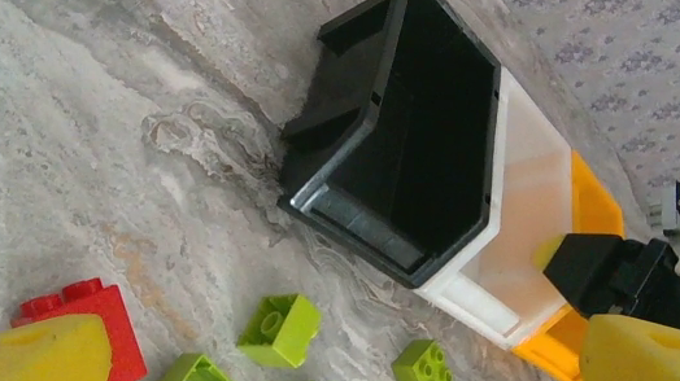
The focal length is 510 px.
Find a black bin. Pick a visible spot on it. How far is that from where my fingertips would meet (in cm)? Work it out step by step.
Where the fingertips would meet: at (344, 343), depth ≈ 9.3 cm
Black bin: at (387, 170), depth ≈ 38.6 cm
Ahead = object depth - fingertip depth = 38.6 - 9.3 = 29.3 cm
Right of the fingertips ≈ 3.7 cm
Down from the fingertips ≈ -2.1 cm
Distance = √(ahead² + right² + down²) = √(29.3² + 3.7² + (-2.1)²) = 29.6 cm
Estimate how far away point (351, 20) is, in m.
0.35
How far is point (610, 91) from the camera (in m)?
0.73
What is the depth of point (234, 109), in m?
0.30
